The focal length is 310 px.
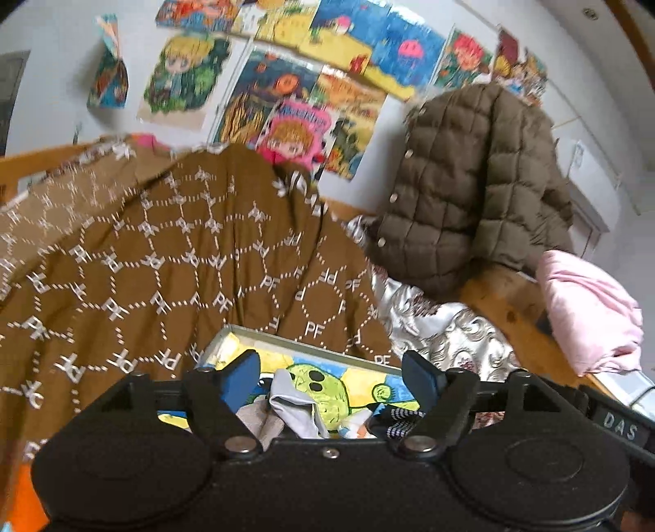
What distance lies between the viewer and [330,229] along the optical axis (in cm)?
66.0

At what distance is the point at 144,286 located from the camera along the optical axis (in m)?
0.371

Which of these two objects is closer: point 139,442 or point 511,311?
point 139,442

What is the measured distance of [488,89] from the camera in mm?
666

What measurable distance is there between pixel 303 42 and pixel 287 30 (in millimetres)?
76

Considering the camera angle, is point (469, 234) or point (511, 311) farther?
point (469, 234)

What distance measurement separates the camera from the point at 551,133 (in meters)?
0.645

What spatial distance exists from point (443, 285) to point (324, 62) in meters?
0.855

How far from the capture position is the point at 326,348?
0.533m

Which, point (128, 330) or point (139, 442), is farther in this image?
point (128, 330)

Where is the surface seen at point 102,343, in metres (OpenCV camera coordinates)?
(-0.269, 0.072, 0.281)

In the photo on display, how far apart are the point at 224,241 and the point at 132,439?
0.515 m

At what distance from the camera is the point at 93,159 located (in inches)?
23.40

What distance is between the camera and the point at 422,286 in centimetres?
79.4

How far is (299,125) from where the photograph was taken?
971 mm

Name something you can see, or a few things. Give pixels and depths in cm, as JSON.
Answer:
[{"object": "grey sock", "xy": [293, 403], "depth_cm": 31.5}, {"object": "brown puffer jacket", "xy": [471, 180], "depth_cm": 71.2}, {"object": "brown patterned quilt", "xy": [172, 266], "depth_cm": 42.7}]

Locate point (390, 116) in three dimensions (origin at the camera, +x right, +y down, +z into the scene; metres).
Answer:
(0.222, -0.623, 1.022)

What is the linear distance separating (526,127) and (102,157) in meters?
1.148
